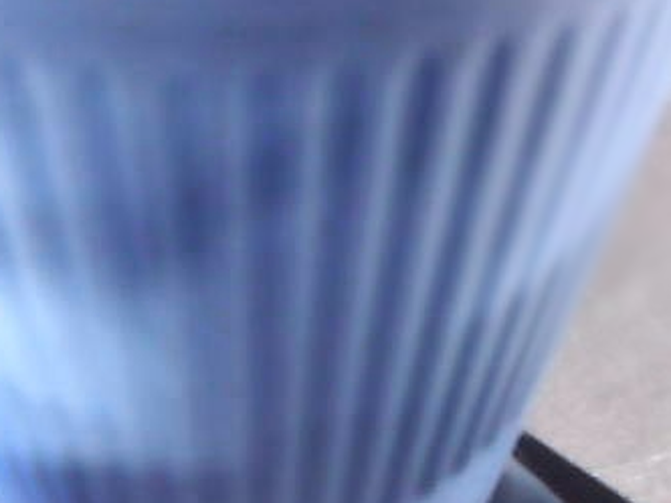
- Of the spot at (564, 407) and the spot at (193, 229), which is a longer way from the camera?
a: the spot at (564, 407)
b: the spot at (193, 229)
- a
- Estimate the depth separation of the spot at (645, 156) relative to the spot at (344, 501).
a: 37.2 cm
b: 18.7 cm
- b
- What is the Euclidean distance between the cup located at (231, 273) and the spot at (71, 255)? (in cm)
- 1.1 cm.
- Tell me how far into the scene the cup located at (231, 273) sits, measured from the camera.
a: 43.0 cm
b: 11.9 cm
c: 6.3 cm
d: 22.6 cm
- c
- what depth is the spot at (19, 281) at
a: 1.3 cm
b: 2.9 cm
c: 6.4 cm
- c
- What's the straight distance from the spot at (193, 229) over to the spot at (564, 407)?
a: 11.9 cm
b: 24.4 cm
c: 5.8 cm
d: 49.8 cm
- b
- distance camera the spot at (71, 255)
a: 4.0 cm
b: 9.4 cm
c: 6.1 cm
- c
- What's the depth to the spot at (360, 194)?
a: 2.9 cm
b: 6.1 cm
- b
